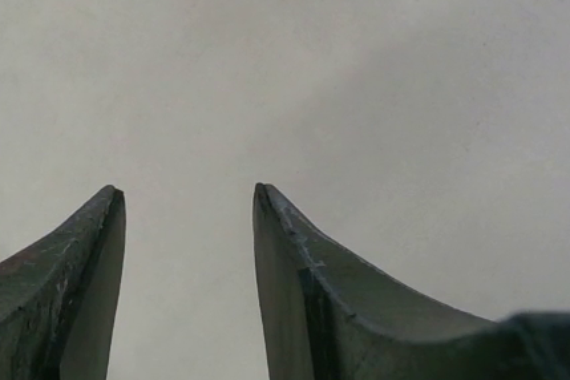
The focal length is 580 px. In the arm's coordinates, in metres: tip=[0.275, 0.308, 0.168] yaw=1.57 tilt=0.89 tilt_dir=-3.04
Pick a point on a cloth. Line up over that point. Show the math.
Cloth: pixel (455, 59)
Spot straight below the gripper: (230, 161)
Gap right in the image ≈ 0.110 m
Gap up in the image ≈ 0.052 m
Image right, in the arm's axes = (cos(yaw), sin(yaw)) = (cos(1.57), sin(1.57)) = (0.001, 1.000)
Image up, in the arm's axes = (-sin(yaw), cos(yaw)) = (-1.000, 0.001)
Move = gap right × image right + gap up × image up = 0.110 × (0.001, 1.000) + 0.052 × (-1.000, 0.001) = (-0.052, 0.110) m
Goal = tip + move = (0.275, 0.308) + (-0.052, 0.110) = (0.223, 0.418) m
Length of the move = √((-0.052)² + 0.110²) = 0.122 m
Lined up to begin with (within 0.02 m)? 0.122 ≥ 0.02, so no
